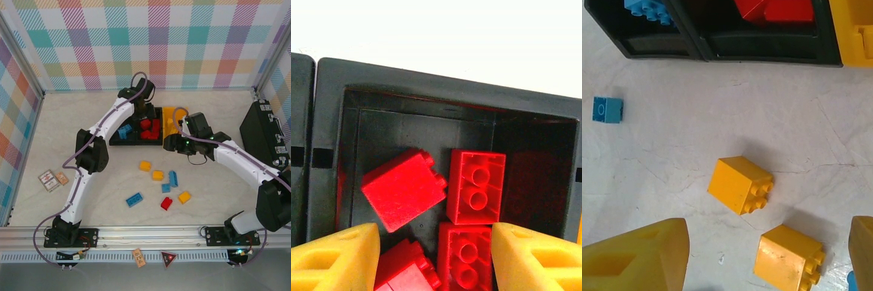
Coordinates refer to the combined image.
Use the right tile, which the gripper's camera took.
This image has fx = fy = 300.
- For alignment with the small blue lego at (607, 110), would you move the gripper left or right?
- Left.
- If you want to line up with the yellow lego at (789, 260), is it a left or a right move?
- Right.
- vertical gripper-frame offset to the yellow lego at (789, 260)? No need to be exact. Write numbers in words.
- Eleven centimetres down.
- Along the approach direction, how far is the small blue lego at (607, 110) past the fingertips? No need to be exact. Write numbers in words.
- Twenty-six centimetres.
